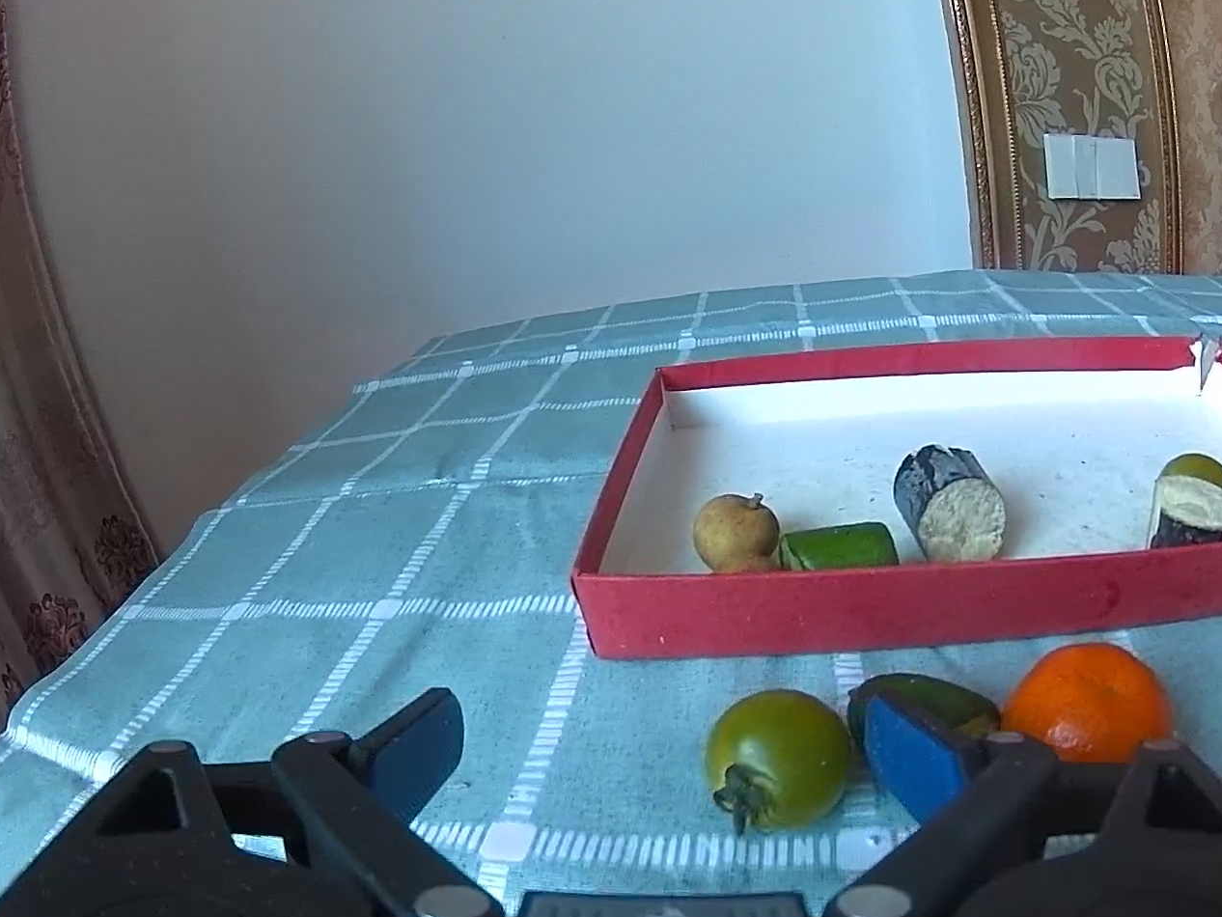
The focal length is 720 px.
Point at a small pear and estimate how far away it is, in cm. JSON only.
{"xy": [735, 533], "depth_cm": 24.5}
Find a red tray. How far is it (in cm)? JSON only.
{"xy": [976, 603], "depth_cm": 19.6}
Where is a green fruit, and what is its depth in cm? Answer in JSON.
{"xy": [1198, 470], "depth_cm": 21.1}
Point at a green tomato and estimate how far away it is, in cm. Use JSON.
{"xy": [778, 758], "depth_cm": 15.4}
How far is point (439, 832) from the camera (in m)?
0.179
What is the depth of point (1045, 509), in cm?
26.2
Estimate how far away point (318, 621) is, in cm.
28.1
